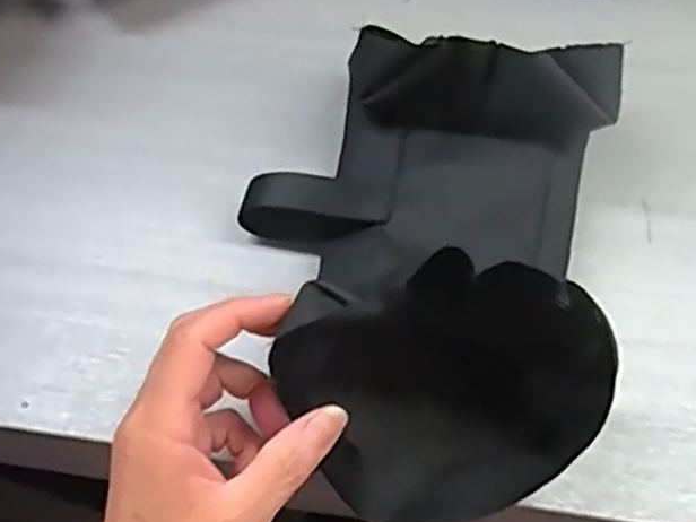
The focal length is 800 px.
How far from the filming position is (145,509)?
0.314 m

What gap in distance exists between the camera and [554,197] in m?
0.426

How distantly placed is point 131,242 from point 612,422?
0.912 ft

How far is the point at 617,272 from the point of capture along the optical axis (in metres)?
0.442

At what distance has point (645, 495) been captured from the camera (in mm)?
392

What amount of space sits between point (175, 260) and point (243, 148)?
0.267 ft

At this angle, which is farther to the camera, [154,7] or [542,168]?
[154,7]

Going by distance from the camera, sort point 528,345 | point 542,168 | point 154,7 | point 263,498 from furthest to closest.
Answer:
point 154,7 > point 542,168 > point 528,345 > point 263,498

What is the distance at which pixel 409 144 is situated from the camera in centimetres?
44.3

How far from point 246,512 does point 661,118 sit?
34.2cm

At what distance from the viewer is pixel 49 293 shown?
0.438 meters

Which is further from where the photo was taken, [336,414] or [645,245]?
[645,245]

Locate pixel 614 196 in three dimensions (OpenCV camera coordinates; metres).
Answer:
(0.152, -0.037, 0.460)

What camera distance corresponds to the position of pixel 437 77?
0.426 m

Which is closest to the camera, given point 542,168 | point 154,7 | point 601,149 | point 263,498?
point 263,498

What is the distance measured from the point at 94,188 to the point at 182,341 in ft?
0.623

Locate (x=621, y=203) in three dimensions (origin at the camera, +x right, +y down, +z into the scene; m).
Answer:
(0.156, -0.033, 0.459)

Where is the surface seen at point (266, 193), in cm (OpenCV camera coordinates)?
(-4.5, -3.7, 43.7)

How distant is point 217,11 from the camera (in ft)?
1.707

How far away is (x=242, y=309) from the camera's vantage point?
33.4cm

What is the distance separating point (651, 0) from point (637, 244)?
18.8 centimetres

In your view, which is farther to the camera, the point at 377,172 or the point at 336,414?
the point at 377,172

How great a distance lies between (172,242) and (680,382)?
28.5 centimetres
